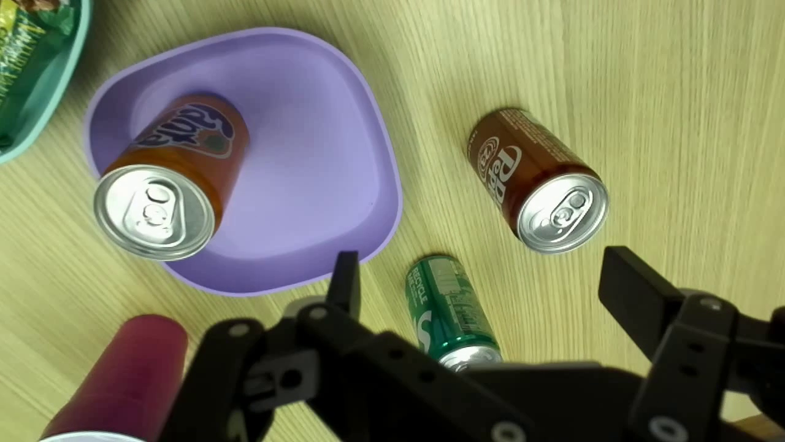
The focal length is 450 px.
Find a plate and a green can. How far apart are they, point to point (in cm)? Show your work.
Plate: at (306, 148), depth ≈ 31.9 cm
Green can: at (448, 300), depth ≈ 33.8 cm
Difference in the image plane ≈ 15.2 cm
Depth difference = 33.8 - 31.9 = 1.9 cm
Distance = √(difference in the image plane² + depth difference²) = √(15.2² + 1.9²) = 15.3 cm
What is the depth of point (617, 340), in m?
0.492
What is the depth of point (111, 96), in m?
0.263
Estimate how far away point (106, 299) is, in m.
0.368
